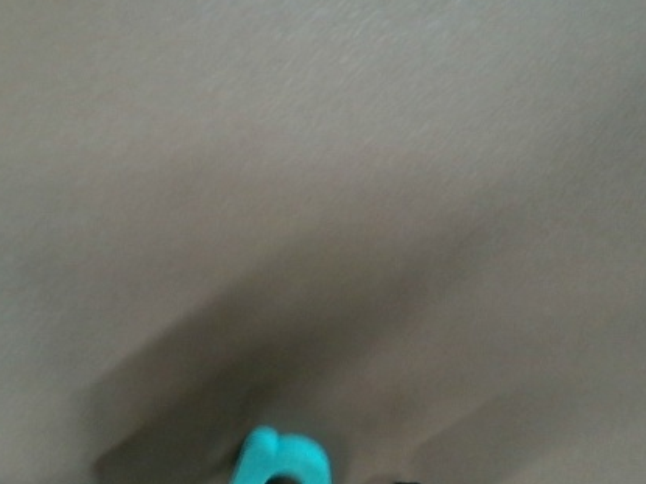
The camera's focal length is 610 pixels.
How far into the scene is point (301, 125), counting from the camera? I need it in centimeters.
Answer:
13.6
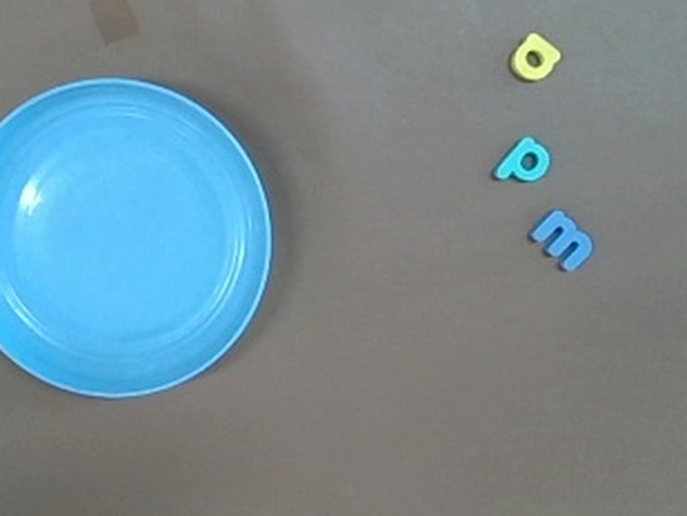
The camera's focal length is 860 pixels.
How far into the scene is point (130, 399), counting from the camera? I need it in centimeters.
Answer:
55.6
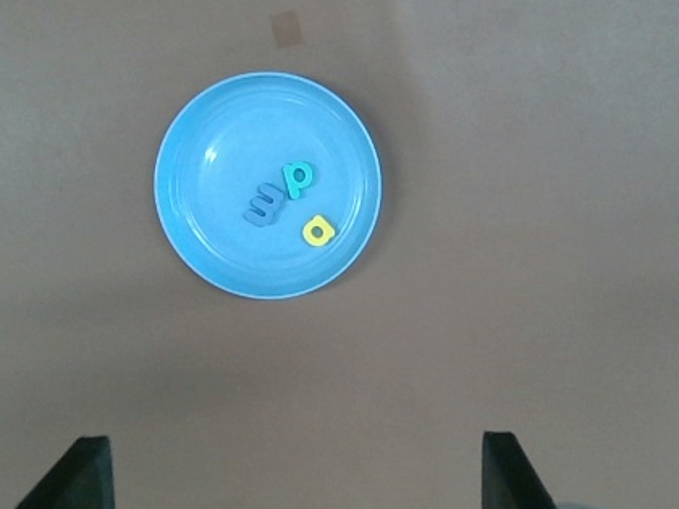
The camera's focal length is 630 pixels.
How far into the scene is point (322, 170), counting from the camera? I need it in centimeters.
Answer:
55.6
